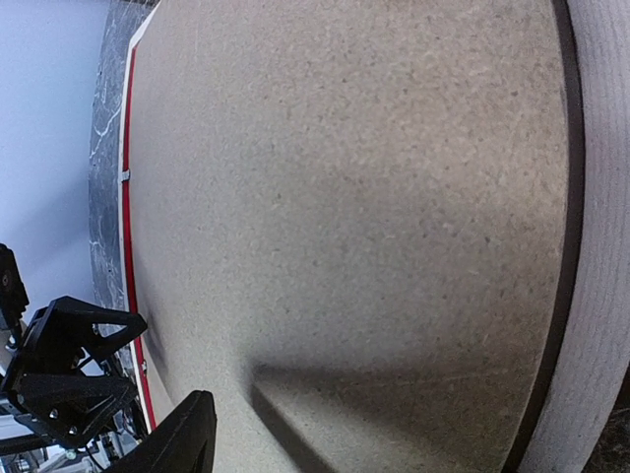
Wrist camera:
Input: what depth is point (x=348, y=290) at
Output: 0.098 meters
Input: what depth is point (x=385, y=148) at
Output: 0.086 meters
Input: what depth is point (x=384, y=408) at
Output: 0.090 meters
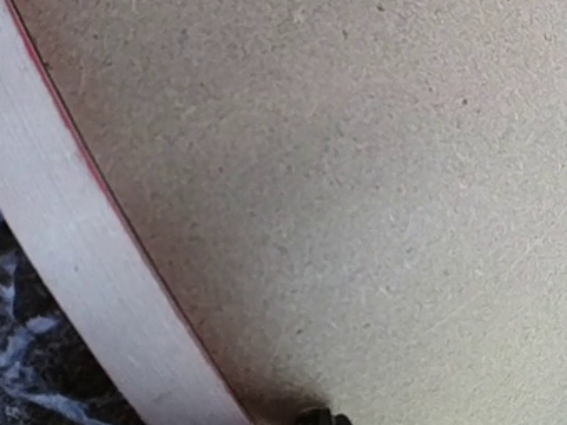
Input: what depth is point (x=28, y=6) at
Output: 0.066 meters
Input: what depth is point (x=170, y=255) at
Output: 0.081 meters
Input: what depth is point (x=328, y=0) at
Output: 0.081 meters
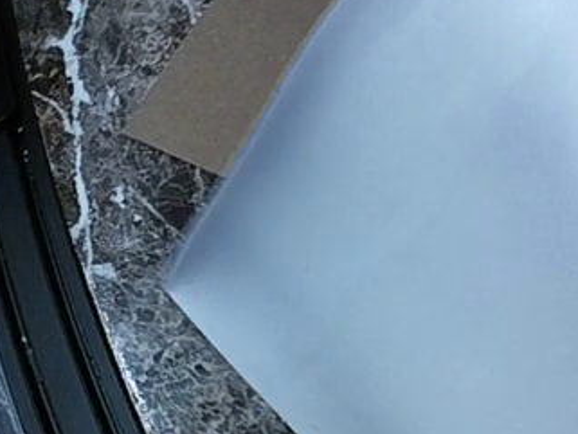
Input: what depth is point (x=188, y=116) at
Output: 0.335 meters
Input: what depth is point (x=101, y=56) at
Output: 0.357 meters
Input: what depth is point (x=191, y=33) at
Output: 0.353 meters
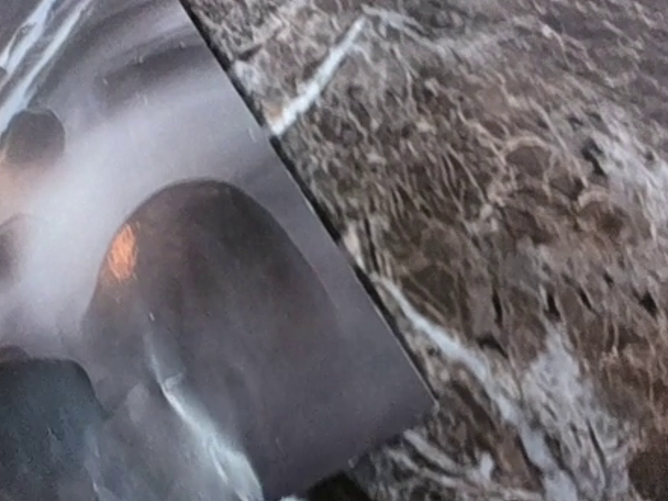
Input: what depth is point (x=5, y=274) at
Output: 0.156 meters
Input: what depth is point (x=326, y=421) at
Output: 0.111 meters
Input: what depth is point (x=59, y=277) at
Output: 0.145 meters
